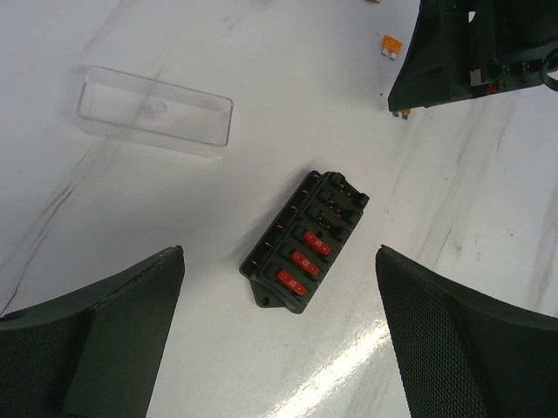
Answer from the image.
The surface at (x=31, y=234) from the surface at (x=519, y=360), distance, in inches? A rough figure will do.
9in.
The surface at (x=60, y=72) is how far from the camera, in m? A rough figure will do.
0.22m.
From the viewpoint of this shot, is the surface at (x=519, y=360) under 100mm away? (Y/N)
Y.
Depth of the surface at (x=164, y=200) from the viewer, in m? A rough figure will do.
0.23m.
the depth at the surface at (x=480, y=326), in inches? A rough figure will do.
3in.
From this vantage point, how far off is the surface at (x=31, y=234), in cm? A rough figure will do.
20cm.
